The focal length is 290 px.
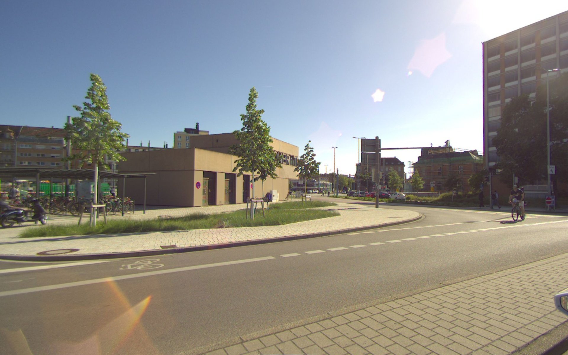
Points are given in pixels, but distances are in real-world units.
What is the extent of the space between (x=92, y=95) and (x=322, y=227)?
10100 mm

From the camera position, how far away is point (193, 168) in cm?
2322

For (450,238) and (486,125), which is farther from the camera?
(486,125)

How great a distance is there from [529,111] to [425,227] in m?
44.1

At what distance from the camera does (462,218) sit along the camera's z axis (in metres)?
14.5

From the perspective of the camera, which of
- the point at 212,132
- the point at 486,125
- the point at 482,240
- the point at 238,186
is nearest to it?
the point at 482,240

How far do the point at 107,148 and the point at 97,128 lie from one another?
0.87 meters

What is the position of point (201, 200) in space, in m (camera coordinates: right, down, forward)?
(-7.12, 1.71, 24.42)

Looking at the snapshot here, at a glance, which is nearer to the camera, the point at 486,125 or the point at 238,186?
the point at 238,186

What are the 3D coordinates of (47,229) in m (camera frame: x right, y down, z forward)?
(-8.21, 1.65, 10.02)

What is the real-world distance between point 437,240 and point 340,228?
3.14m

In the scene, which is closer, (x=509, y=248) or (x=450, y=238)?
(x=509, y=248)

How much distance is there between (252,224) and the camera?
37.4 ft

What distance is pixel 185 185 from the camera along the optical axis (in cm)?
2338

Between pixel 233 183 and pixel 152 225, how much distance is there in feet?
57.9

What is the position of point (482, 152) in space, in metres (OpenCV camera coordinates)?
(49.58, -6.54, 73.38)

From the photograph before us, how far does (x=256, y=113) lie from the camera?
1369 centimetres

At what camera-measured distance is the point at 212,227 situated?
1063 centimetres

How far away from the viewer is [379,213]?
664 inches

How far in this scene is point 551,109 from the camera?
41.9 m

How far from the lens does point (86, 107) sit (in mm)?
11502

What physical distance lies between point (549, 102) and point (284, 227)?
55.2 metres

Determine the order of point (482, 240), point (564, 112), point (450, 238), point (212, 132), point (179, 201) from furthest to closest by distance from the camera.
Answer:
point (564, 112)
point (212, 132)
point (179, 201)
point (450, 238)
point (482, 240)
